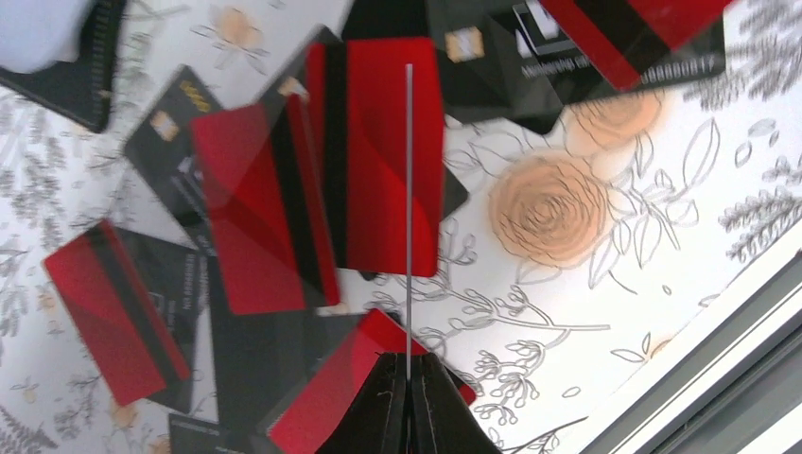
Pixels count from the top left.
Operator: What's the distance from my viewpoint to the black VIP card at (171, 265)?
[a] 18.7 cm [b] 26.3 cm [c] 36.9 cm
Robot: a
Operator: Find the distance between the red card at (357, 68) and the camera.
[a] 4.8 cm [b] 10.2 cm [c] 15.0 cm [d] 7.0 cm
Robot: c
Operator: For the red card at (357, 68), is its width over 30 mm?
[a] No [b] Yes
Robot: b
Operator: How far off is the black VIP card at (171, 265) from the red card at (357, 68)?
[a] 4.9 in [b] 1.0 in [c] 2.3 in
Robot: a
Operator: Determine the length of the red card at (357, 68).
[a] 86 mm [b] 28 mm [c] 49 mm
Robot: a
